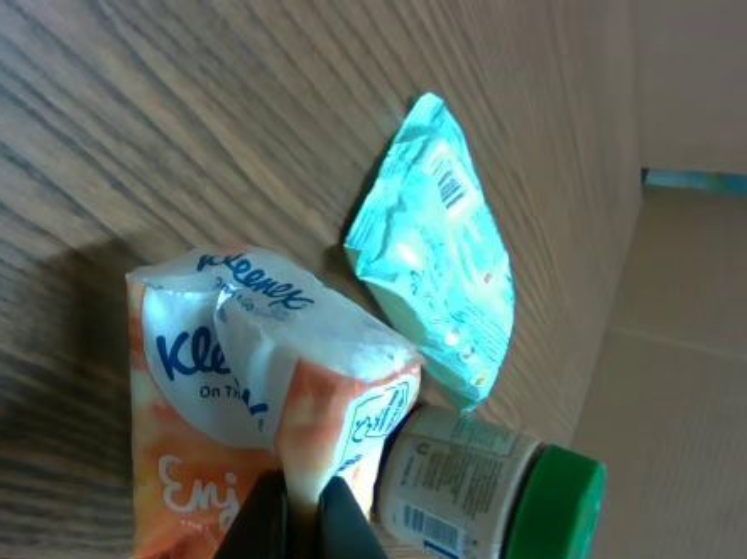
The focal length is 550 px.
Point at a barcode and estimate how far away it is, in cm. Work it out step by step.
Location: (440, 531)
Edge pixels: (404, 514), (457, 540)
Size in the image = sqrt((457 - 404)^2 + (540 - 514)^2) = 59 px
Physical size: about 2.5 cm
Distance from the camera = focal length * physical size / size in the image = 550 * 2.5 / 59 = 23.3 cm
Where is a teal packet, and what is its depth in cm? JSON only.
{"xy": [425, 250], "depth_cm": 19.9}
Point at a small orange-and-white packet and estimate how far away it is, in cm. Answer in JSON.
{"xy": [274, 377], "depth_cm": 8.7}
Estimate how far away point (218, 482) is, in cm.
10.4
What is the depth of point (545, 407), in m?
0.508
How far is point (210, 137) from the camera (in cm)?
14.0
